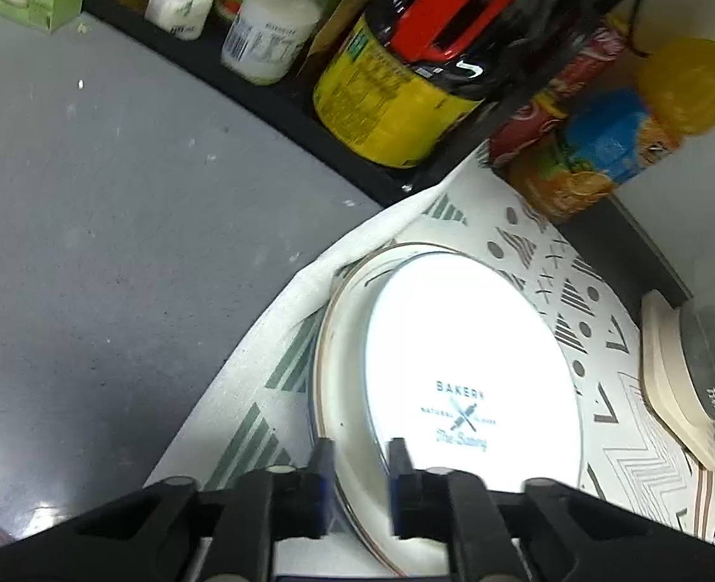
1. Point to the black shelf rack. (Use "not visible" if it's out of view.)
[256, 99]
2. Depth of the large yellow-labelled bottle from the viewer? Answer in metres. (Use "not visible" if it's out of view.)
Around 0.258 meters.
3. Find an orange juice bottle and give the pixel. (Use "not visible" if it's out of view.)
[621, 148]
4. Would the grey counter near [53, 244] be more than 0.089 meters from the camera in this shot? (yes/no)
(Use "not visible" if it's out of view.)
yes
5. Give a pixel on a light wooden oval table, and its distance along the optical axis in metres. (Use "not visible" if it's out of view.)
not visible
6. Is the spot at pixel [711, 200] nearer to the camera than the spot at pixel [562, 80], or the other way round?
The spot at pixel [562, 80] is nearer.
